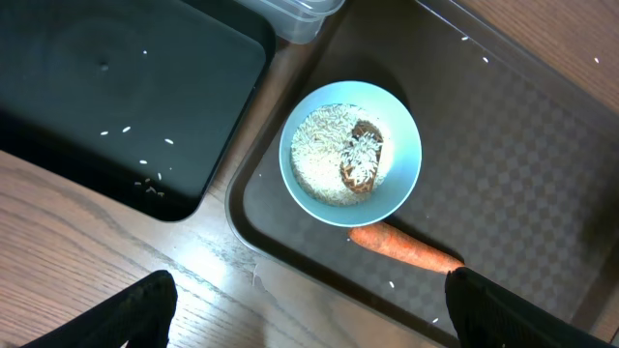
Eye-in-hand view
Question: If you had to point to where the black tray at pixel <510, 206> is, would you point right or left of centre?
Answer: right

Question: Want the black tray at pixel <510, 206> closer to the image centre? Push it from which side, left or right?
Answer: right

